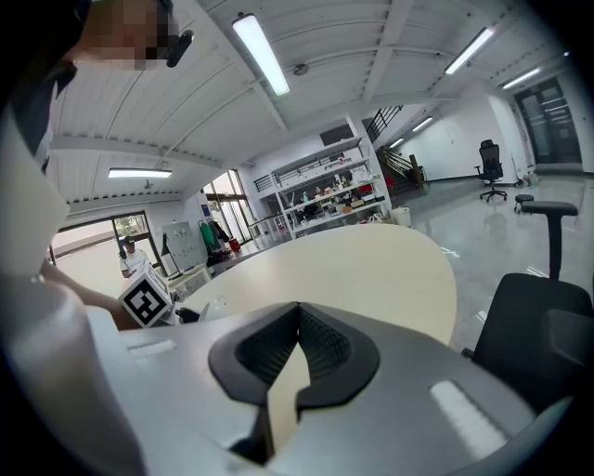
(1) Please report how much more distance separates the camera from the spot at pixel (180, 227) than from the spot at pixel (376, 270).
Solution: about 2.69m
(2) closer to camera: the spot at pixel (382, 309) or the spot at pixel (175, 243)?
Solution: the spot at pixel (382, 309)
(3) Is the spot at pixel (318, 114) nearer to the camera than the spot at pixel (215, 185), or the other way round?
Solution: the spot at pixel (318, 114)
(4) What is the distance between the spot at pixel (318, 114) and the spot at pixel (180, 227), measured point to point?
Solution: about 4.36m
